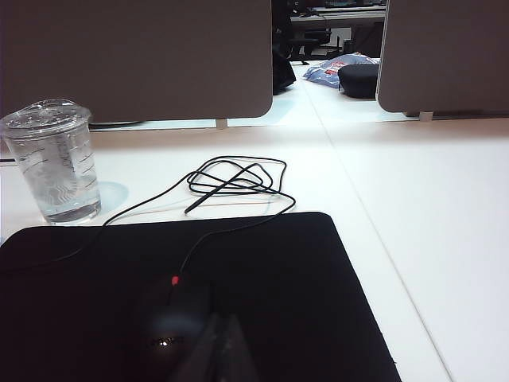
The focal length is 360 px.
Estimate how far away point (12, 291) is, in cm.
32.6
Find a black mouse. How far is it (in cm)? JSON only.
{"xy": [172, 312], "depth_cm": 26.4}
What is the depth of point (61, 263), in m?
0.36
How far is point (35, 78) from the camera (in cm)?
64.4
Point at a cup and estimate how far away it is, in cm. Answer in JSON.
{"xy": [46, 135], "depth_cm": 36.9}
